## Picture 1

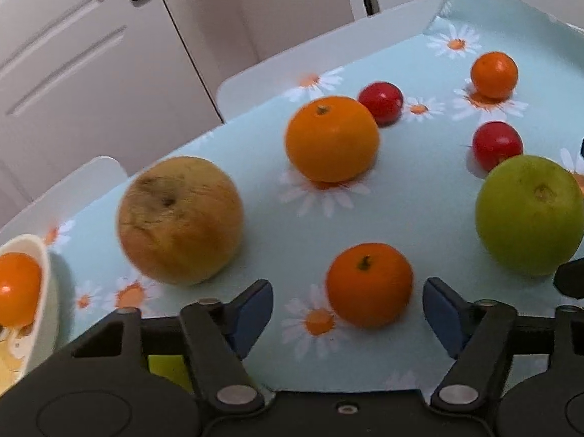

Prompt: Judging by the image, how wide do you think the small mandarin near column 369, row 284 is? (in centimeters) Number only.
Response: 3.8

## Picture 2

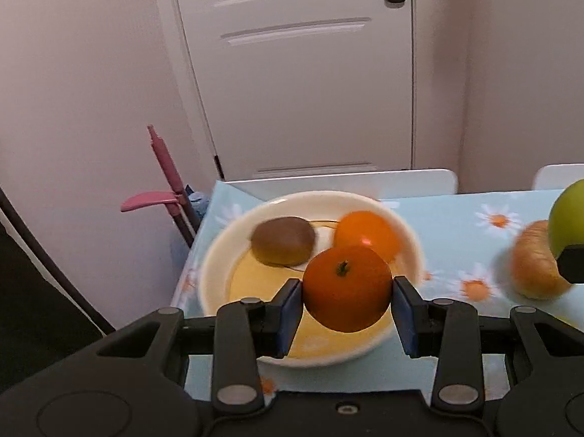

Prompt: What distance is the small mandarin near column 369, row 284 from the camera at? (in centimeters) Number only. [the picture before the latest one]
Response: 15.1

